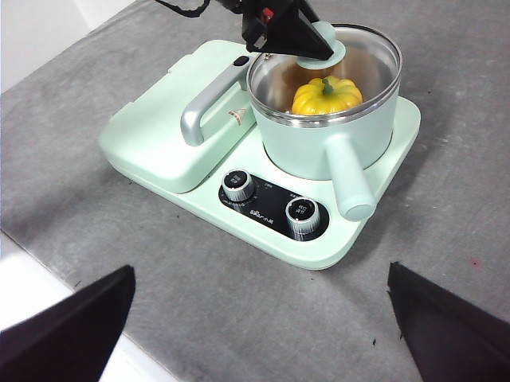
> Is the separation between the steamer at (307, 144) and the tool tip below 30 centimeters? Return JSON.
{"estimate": true}
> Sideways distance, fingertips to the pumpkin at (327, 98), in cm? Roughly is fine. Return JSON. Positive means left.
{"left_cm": -7}
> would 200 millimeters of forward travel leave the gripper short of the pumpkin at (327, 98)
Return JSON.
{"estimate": true}
